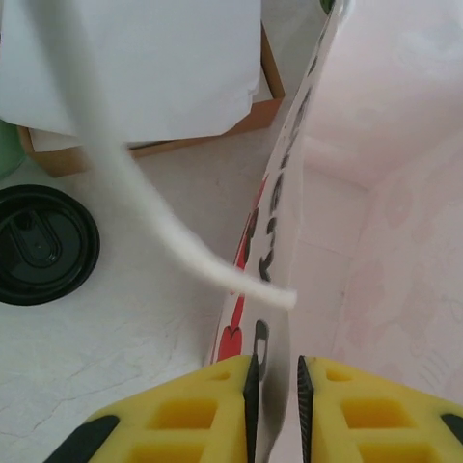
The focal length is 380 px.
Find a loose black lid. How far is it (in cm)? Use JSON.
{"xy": [33, 244], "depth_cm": 29.4}
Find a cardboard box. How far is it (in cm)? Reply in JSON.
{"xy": [144, 149], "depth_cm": 32.4}
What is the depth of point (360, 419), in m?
0.07
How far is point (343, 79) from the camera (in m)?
0.24
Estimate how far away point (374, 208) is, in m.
0.36
